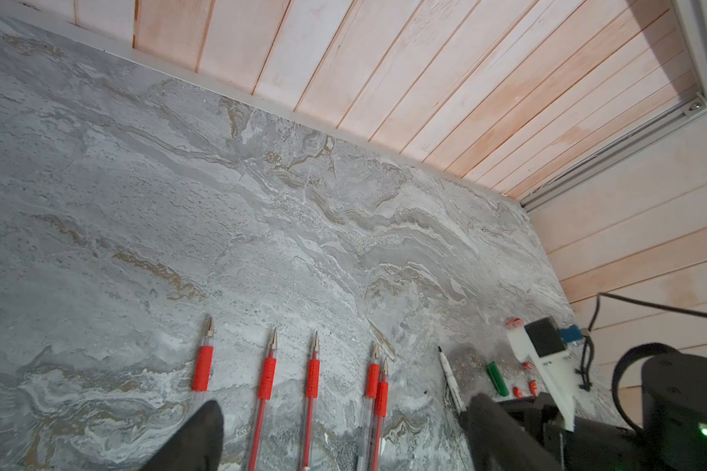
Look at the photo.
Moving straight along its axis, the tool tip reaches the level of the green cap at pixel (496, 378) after 0.224 m.
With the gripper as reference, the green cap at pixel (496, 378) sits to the right.
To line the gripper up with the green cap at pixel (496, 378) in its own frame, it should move 0.202 m to the right and 0.259 m down.
